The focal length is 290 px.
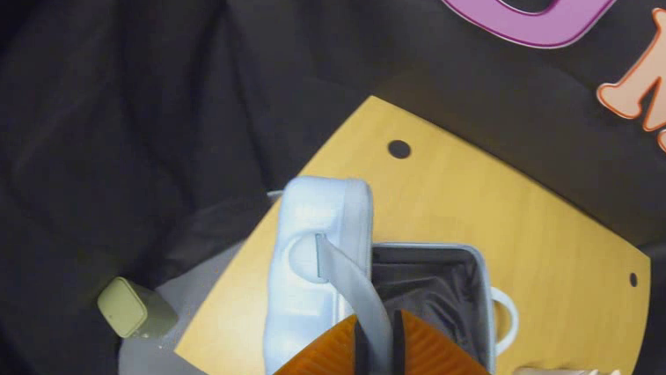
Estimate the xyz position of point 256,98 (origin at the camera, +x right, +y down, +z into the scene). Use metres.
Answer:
(-0.238, -0.300, 0.786)

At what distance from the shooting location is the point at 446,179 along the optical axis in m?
0.56

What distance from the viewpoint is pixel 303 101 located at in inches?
30.85

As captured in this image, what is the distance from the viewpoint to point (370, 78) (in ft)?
2.02

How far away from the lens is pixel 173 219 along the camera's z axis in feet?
2.87

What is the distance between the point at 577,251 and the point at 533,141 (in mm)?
345

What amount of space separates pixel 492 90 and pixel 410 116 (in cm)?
22.7

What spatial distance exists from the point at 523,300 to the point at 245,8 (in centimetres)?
95.0

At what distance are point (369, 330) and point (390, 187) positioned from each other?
450mm

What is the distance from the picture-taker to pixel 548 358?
33.6cm

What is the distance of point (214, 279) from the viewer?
1.09 metres

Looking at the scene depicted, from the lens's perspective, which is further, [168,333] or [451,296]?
[168,333]

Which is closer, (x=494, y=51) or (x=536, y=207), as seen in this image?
(x=494, y=51)

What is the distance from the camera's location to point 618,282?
43.5cm

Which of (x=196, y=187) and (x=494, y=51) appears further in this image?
(x=196, y=187)

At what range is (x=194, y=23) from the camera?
1.616 feet

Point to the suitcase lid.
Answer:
(311,266)

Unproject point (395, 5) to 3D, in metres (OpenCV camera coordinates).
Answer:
(0.093, -0.385, 0.411)
